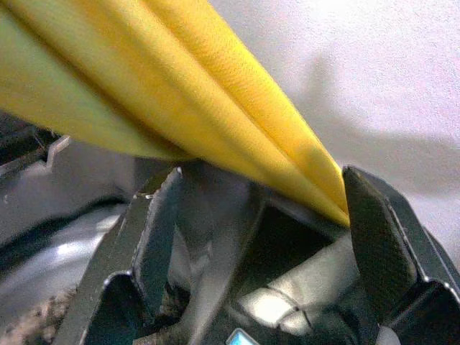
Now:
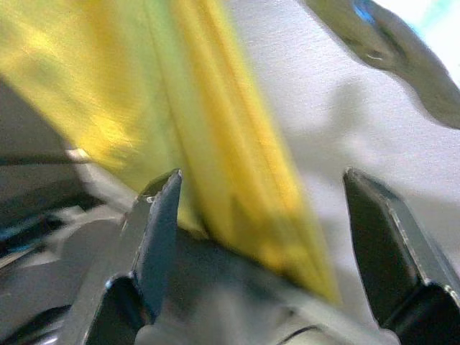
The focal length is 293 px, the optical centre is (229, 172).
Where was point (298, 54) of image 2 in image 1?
out of view
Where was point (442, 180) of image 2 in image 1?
[448, 122]
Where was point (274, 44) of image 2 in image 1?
out of view
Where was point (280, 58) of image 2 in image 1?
out of view
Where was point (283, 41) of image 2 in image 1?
out of view
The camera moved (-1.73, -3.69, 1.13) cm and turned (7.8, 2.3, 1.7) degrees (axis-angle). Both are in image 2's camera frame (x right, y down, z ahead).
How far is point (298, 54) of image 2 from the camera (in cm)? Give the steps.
Same point in image 1: out of view, so can't triangulate
Depth: about 51.3 cm
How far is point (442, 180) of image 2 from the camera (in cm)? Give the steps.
Same point in image 1: (448, 122)
Lens distortion: small
Without the rotation = (448, 122) rotated by (-7.8, -2.3, -1.7) degrees = (426, 157)
Disparity in y = 157 - 180 = -23 px
Pixels from centre = 157 - 172 = -15 px
Depth = (focal length * move down - pixels from centre * move ahead) / disparity = (293 * (-3.69) - (-15) * 1.13) / (-23) = (-1081.17 - (-16.95)) / (-23) = -1064.22 / (-23) = 46.3 cm
